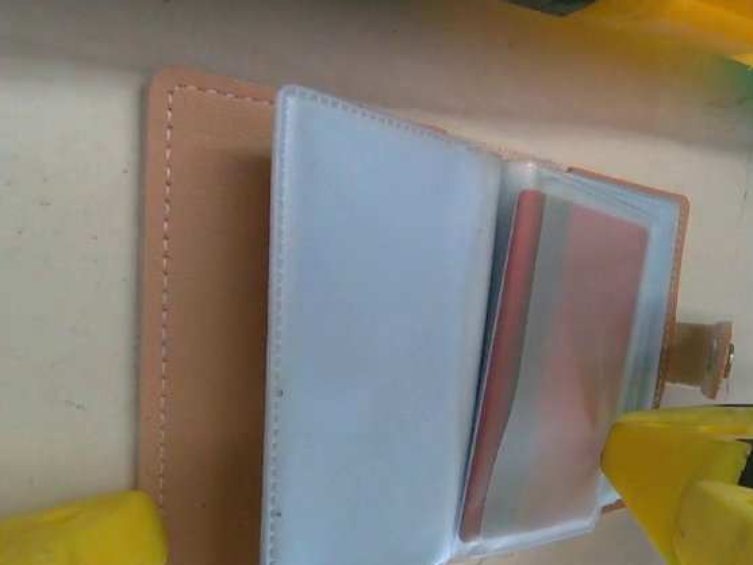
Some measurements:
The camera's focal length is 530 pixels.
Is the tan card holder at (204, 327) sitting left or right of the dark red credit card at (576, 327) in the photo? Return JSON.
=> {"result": "left"}
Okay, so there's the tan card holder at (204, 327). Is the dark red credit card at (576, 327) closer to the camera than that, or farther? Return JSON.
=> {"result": "farther"}
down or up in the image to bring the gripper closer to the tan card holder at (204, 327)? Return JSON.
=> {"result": "up"}
